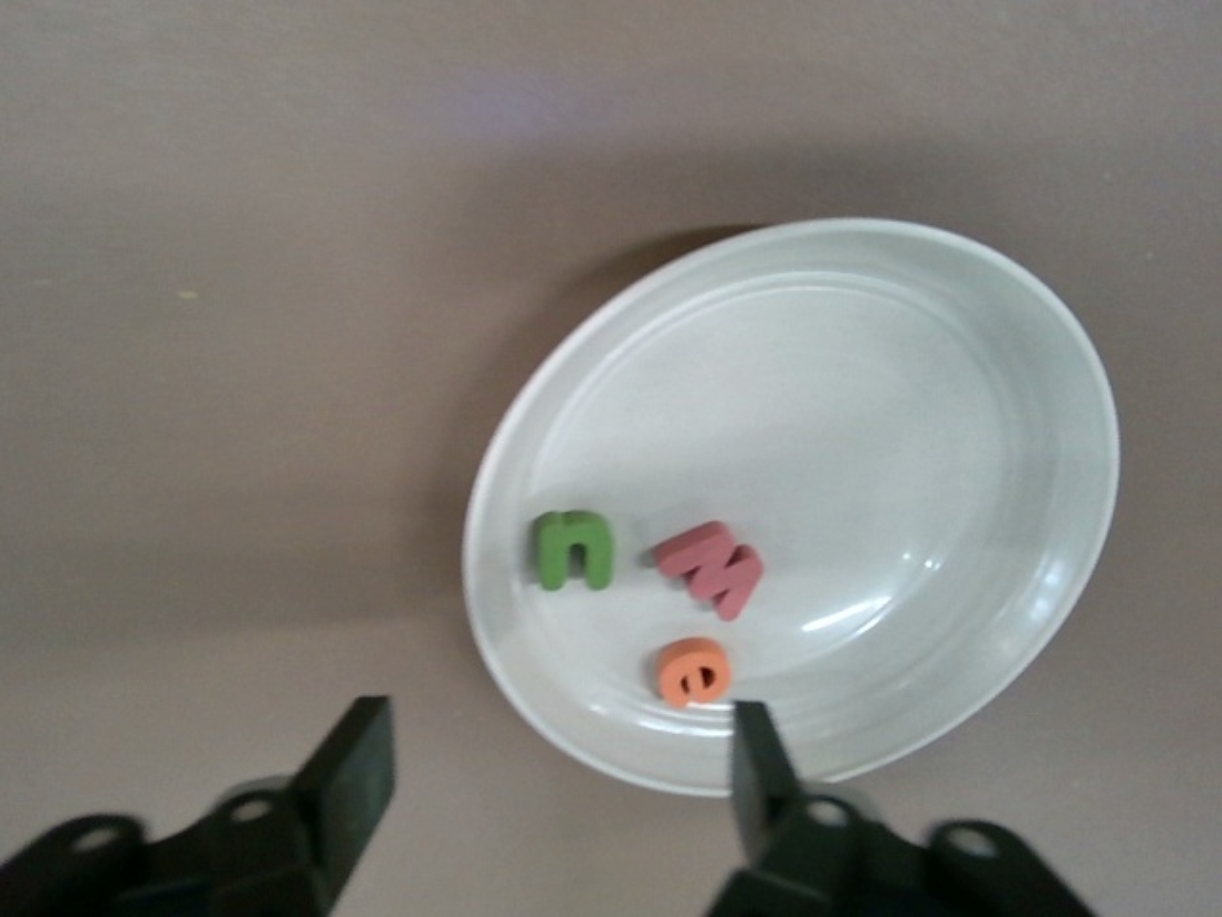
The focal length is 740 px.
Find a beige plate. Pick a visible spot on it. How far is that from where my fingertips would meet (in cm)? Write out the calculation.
Where the fingertips would meet: at (567, 730), depth ≈ 16.4 cm
Beige plate: at (957, 344), depth ≈ 21.4 cm
Ahead = object depth − fingertip depth = 21.4 − 16.4 = 5.0 cm
Right of the fingertips ≈ 11.0 cm
Down from the fingertips ≈ -9.4 cm
Straight-line distance = √(ahead² + right² + down²) = √(5.0² + 11.0² + (-9.4)²) = 15.3 cm
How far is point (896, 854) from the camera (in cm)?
10.8
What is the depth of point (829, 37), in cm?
18.3
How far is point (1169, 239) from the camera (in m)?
0.218
